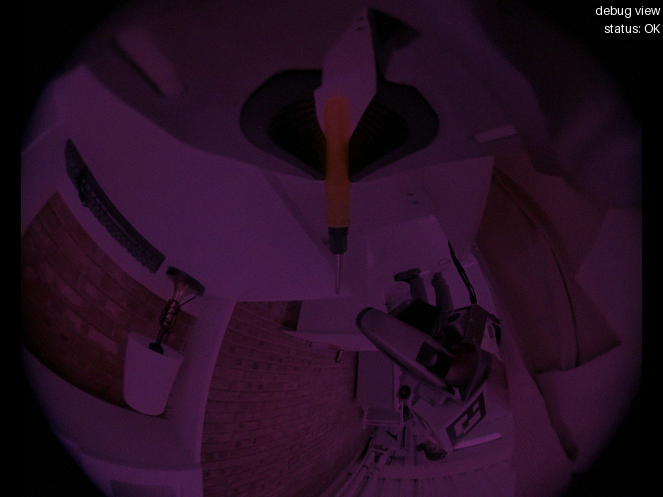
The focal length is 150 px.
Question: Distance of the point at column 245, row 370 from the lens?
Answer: roughly 56 cm

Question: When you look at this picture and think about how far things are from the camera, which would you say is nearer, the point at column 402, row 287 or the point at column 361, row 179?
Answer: the point at column 361, row 179

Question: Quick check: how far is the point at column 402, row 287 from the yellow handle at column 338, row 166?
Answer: roughly 195 cm

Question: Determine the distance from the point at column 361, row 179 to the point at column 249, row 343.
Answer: roughly 91 cm

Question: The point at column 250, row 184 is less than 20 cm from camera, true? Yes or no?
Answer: yes

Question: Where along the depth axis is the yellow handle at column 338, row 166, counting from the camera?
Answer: roughly 10 cm

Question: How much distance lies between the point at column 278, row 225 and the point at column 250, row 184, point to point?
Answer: roughly 5 cm

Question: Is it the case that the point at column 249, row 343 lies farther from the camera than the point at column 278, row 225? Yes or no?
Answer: yes

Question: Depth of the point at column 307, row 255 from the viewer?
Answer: roughly 18 cm

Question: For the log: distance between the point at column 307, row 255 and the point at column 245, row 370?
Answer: roughly 84 cm

